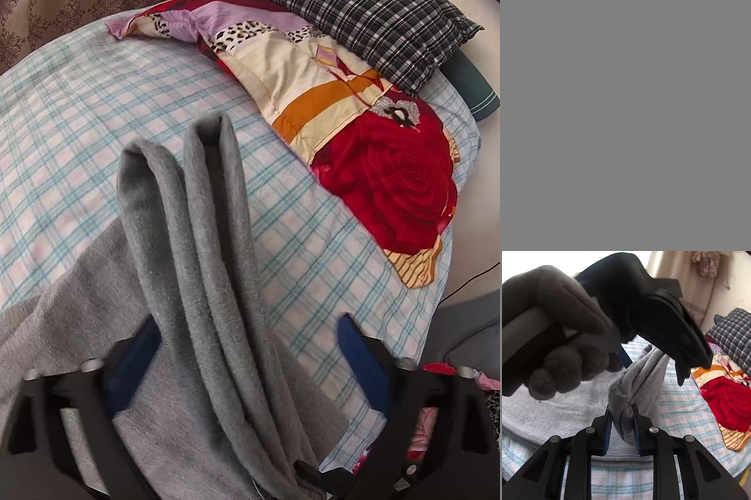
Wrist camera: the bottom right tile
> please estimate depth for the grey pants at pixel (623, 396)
11.5 cm.
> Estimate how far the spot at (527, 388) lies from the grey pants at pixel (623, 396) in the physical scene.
23.8 cm.
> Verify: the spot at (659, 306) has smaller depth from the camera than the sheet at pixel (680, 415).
Yes.
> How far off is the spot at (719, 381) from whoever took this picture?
26.8 cm.
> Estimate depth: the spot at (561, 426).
16.0 cm.
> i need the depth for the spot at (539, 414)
16.1 cm.
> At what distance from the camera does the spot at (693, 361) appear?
9.6 cm.
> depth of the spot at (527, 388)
19.7 cm.
